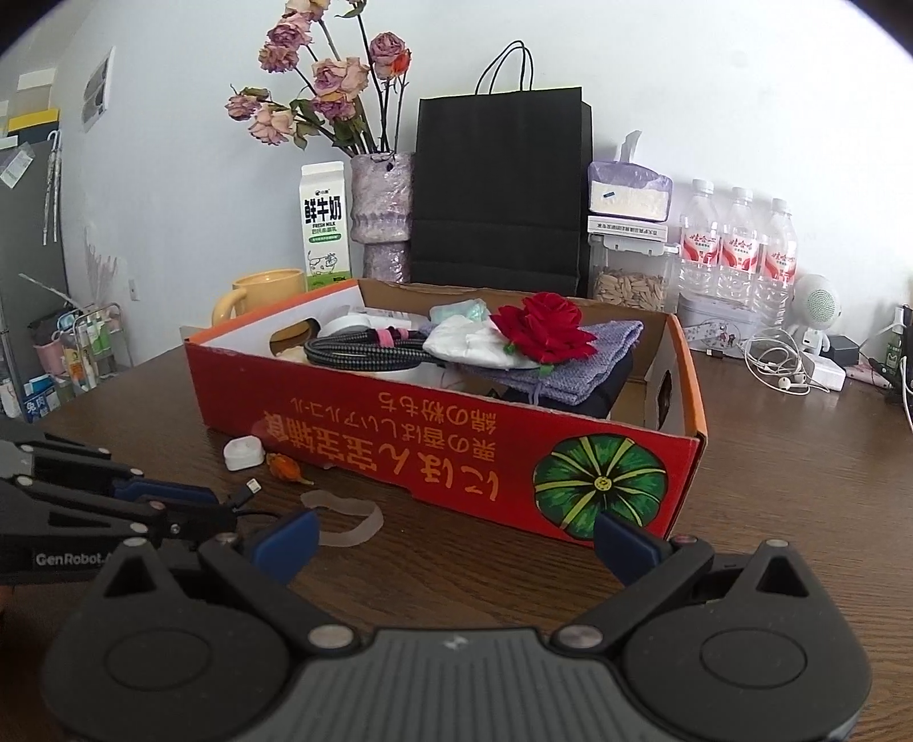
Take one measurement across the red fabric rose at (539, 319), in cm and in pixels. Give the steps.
Physical span ≈ 4.0 cm
Opposite edges: (531, 296), (556, 363)
Apparent span = √((556 − 531)² + (363 − 296)²) = 72 px
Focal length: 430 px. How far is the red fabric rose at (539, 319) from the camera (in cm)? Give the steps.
Depth = focal length × physical span / apparent span = 430 × 4.0 / 72 = 23.9 cm
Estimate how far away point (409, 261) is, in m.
0.624
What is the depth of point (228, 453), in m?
0.245
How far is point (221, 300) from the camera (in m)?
0.419
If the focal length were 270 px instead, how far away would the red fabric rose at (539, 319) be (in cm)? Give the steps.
Depth = focal length × physical span / apparent span = 270 × 4.0 / 72 = 15.0 cm
